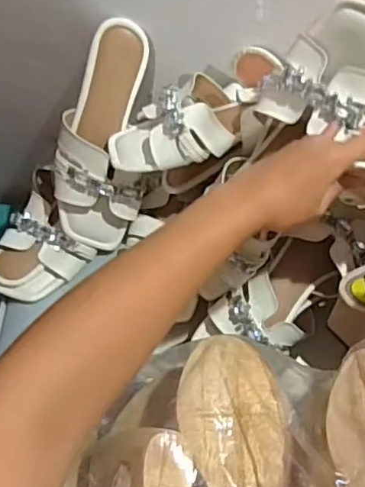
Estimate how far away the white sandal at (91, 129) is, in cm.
60.7
